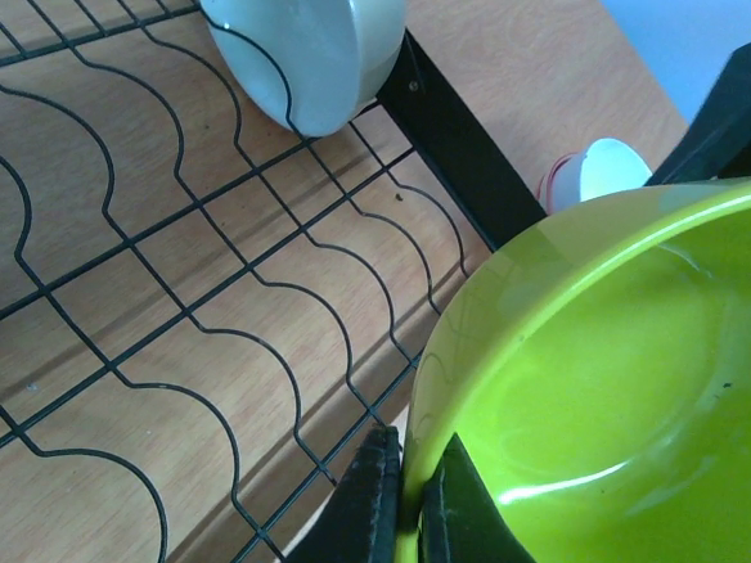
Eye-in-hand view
Suppose a camera move to centre the yellow-green bowl at column 624, row 366 is too small. Which side of centre will the yellow-green bowl at column 624, row 366 still be on, left or right? -> Right
To keep the part of the yellow-green bowl at column 624, row 366 in the shot while discarding one half, right or left, which half goes? -> Left
